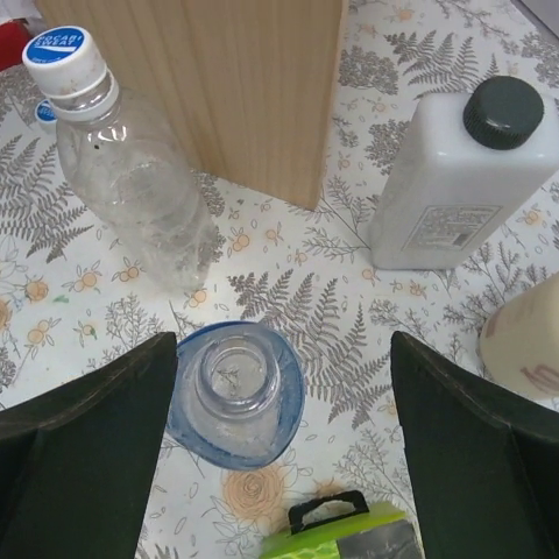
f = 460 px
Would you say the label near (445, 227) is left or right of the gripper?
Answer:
Right.
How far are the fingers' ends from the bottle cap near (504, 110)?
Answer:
16.6 centimetres.
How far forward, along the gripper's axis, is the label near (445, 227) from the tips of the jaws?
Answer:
14.1 centimetres.
